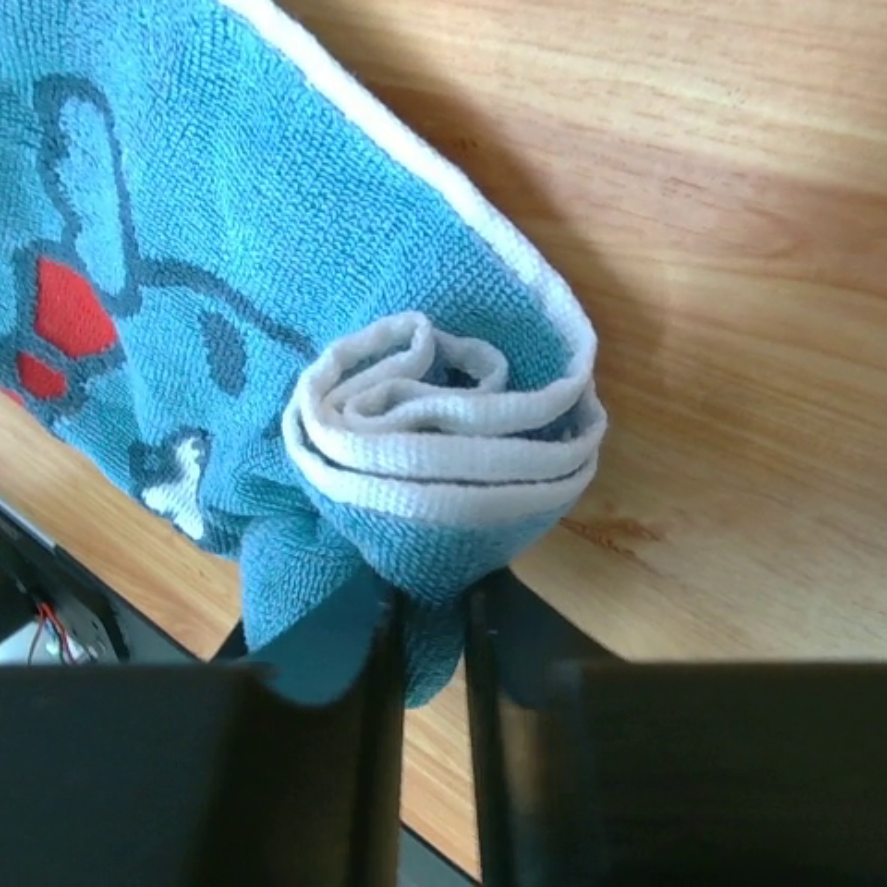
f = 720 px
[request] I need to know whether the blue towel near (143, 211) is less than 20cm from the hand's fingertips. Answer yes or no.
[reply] yes
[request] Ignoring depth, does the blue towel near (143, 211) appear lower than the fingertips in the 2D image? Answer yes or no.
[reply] no
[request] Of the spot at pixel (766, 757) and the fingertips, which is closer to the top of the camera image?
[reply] the fingertips
